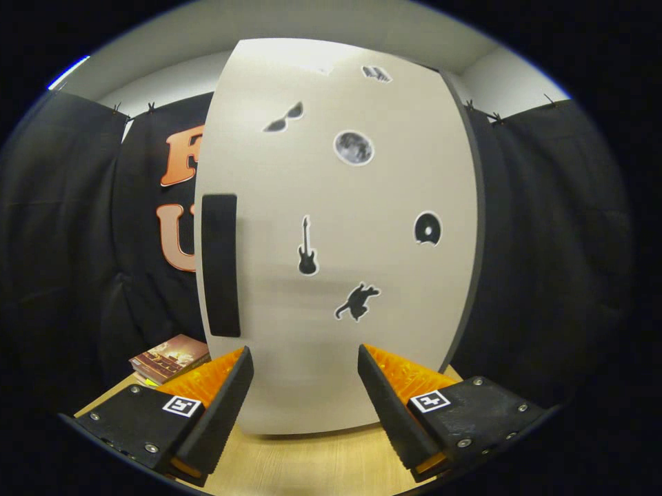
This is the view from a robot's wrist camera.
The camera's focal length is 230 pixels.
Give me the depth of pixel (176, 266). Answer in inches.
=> 27.6 inches.
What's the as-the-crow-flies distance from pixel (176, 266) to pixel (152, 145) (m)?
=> 0.665 metres.
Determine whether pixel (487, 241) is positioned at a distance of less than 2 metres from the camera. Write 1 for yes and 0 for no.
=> 1
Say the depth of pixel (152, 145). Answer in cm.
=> 67.9 centimetres.
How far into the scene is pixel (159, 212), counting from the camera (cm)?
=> 68.8 centimetres.
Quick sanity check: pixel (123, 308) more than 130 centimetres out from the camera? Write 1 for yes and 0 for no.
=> 0
